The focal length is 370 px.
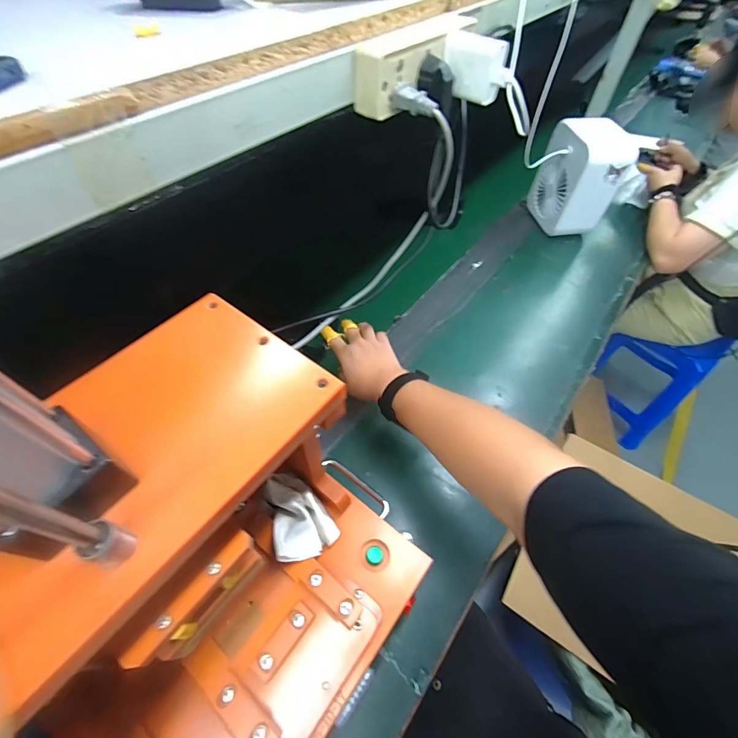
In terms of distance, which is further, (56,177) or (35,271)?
(35,271)

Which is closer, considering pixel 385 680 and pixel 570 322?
pixel 385 680

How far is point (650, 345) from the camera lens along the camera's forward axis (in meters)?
1.195

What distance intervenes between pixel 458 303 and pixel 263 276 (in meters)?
0.571

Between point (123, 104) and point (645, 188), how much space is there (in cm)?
128.9

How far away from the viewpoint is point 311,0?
37.3cm

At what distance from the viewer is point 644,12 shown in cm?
99.3

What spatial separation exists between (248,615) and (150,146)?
0.366 metres

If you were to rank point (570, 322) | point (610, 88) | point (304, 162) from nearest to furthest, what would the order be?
point (570, 322) → point (304, 162) → point (610, 88)

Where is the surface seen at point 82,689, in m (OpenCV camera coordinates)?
(-0.221, 0.247, 0.283)

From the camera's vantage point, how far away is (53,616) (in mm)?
147

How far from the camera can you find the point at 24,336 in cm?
70.8

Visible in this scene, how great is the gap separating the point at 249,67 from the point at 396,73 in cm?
14.4

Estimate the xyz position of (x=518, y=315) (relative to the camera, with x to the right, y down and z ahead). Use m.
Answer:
(0.307, -0.109, 0.755)

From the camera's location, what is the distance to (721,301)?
0.976 meters

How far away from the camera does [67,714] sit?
271 mm

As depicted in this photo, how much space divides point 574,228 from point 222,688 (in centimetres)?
104.0

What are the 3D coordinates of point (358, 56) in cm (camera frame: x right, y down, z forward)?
(-0.9, -27.6, 32.4)

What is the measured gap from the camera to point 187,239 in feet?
2.988

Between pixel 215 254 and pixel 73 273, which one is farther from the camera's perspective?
pixel 215 254

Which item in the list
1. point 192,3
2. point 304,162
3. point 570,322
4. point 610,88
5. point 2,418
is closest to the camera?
point 2,418

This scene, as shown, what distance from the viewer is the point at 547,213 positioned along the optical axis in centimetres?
90.7

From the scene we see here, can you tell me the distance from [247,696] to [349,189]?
1.024m
